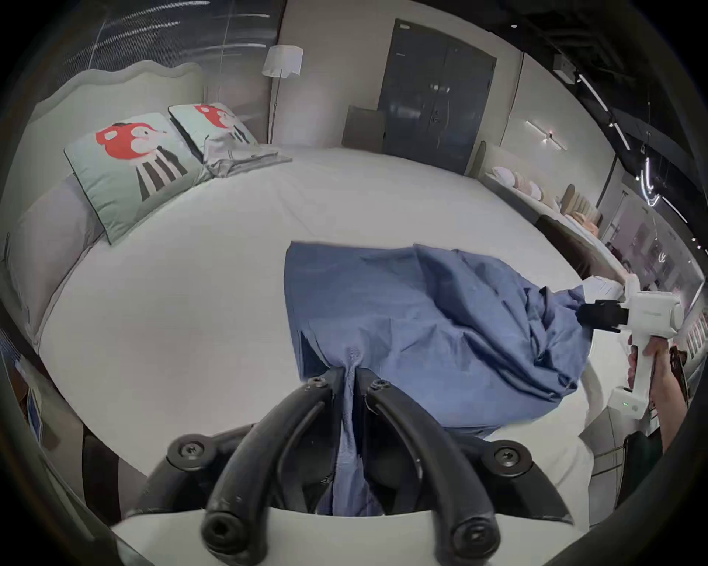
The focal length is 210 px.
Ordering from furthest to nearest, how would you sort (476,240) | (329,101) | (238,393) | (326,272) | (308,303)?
(329,101), (476,240), (326,272), (308,303), (238,393)

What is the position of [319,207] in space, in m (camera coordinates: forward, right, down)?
(0.442, -0.078, -0.167)

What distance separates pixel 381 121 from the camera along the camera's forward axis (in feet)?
5.27

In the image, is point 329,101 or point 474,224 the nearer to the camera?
point 474,224

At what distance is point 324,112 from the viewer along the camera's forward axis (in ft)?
6.63

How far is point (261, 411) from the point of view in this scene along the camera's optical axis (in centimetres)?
15.2

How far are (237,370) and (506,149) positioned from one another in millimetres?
3788

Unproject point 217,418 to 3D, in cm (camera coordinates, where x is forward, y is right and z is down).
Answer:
(13.7, -12.4, 12.3)

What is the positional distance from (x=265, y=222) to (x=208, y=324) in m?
0.23

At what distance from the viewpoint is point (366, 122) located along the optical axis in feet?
5.27

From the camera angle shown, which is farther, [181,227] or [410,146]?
[410,146]

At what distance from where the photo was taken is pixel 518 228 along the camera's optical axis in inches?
26.38

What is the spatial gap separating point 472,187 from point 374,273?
1137mm

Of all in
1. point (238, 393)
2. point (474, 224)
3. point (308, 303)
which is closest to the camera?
point (238, 393)

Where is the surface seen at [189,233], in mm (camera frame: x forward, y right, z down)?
(317, -318, -95)

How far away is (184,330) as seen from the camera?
190 millimetres

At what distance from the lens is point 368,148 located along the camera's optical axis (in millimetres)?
1729

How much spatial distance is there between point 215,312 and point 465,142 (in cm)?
335.4

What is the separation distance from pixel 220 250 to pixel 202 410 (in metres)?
0.24

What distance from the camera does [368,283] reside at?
27.4cm

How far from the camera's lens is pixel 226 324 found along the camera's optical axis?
0.21 meters

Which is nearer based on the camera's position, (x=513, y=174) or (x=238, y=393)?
(x=238, y=393)

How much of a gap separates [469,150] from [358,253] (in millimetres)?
3199
